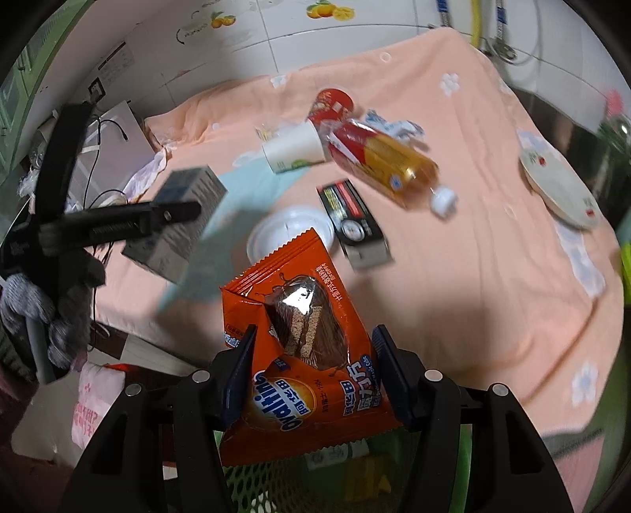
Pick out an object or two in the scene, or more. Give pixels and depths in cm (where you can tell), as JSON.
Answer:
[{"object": "carton", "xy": [178, 225], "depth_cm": 17.8}, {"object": "orange snack wrapper", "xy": [304, 355], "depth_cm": 10.3}, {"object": "green mesh basket", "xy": [276, 485]}, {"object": "plate", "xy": [560, 182]}]

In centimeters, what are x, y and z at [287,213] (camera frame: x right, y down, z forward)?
(-3.3, -6.5, 28.0)

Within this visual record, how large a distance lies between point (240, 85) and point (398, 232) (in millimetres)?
520

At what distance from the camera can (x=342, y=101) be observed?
363mm

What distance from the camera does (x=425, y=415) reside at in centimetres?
5.9

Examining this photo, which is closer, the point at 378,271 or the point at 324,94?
the point at 378,271

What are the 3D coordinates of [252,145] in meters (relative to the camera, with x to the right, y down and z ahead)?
(-0.134, -0.264, 0.461)

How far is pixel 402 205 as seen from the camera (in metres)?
0.271

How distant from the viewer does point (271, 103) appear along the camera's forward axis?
0.459m

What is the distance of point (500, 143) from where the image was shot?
0.888 ft

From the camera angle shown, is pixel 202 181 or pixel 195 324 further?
pixel 195 324

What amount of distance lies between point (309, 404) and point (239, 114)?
24.52 inches

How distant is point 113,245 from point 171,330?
0.298 m

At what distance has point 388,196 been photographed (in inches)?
10.63

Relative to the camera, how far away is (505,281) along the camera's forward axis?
183 mm

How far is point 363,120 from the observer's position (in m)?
0.418

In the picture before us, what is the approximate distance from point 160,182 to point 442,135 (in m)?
0.610

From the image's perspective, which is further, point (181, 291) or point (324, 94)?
point (324, 94)
